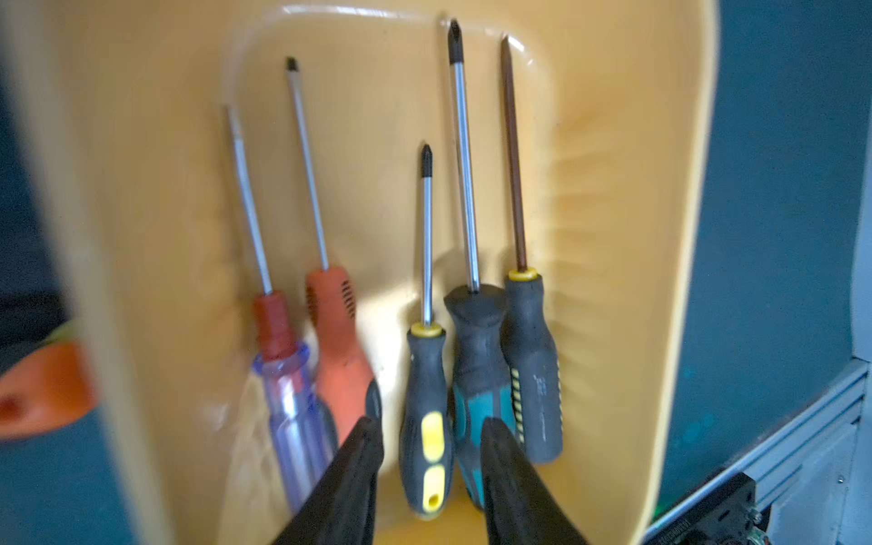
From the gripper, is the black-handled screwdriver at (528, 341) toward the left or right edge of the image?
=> right
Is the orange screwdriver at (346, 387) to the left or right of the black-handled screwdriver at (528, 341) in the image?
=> left
